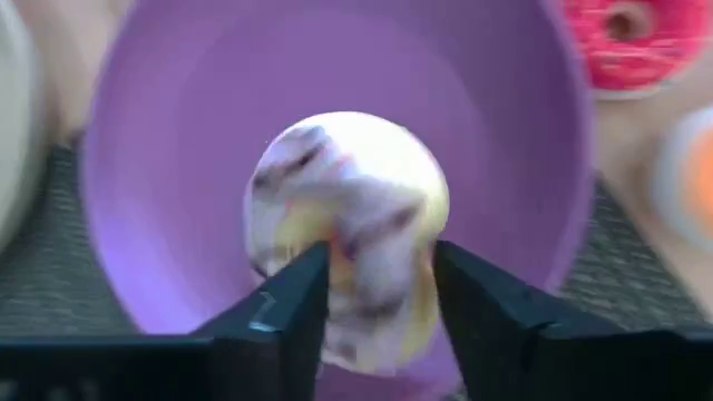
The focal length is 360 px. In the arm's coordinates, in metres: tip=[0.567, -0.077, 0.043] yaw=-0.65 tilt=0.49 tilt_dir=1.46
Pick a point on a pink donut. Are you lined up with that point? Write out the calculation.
Pink donut: pixel (642, 37)
Spot straight below the gripper: (390, 262)
Error right in the picture ≈ 0.082 m
Error up in the picture ≈ 0.075 m
Picture right, in the arm's axes = (cos(yaw), sin(yaw)) = (cos(-0.65), sin(-0.65)) = (0.796, -0.605)
Picture up, in the arm's axes = (-sin(yaw), cos(yaw)) = (0.605, 0.796)
Move = error right × picture right + error up × picture up = 0.082 × (0.796, -0.605) + 0.075 × (0.605, 0.796) = (0.111, 0.010) m
New position = tip + move = (0.567, -0.077) + (0.111, 0.010) = (0.678, -0.067) m
Distance to move = √(0.111² + 0.010²) = 0.111 m
Lined up (within 0.02 m)? 0.111 ≥ 0.02, so no
